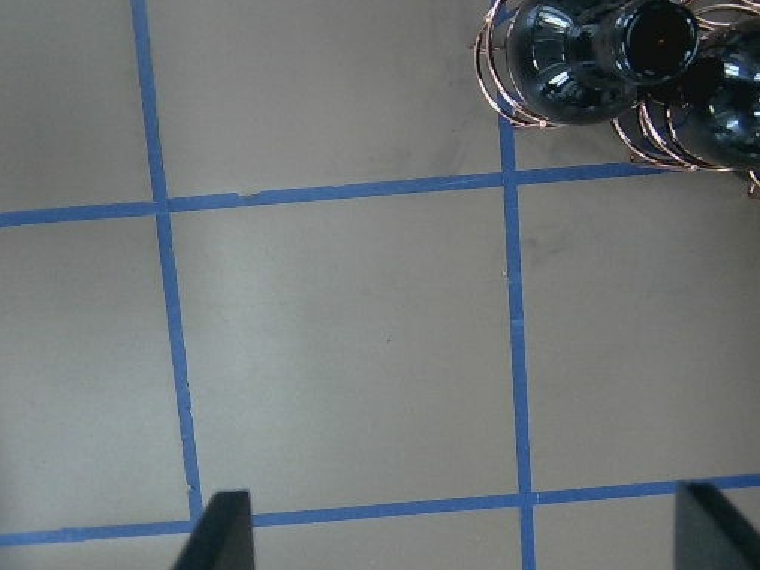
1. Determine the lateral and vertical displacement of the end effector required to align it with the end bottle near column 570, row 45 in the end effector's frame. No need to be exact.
In gripper coordinates, pointing the fingers straight at the end bottle near column 570, row 45 calls for a shift of 6 cm to the right and 13 cm up.
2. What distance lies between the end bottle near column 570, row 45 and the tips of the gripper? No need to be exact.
From the fingertips, the distance to the end bottle near column 570, row 45 comes to 21 cm.
